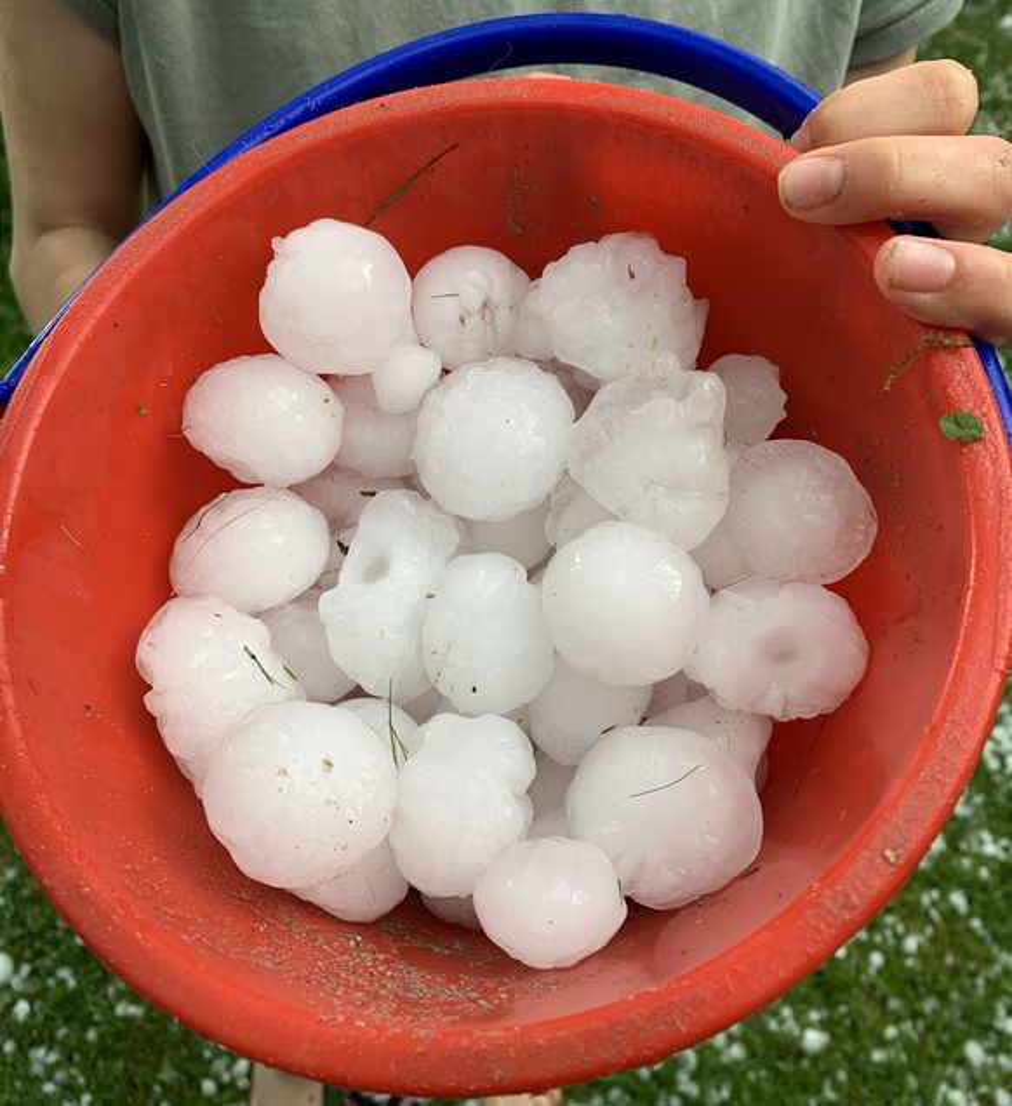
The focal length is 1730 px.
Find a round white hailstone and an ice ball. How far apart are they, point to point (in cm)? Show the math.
Round white hailstone: pixel (388, 593), depth ≈ 36.1 cm
Ice ball: pixel (666, 812), depth ≈ 33.5 cm
Gap in the image plane ≈ 6.9 cm
Depth gap = 36.1 − 33.5 = 2.6 cm
Total distance = √(gap in the image plane² + depth gap²) = √(6.9² + 2.6²) = 7.4 cm
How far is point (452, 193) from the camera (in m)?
0.375
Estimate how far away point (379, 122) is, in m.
0.353
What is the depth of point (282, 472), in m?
0.372
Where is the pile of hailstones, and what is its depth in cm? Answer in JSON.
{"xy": [498, 590], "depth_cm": 35.8}
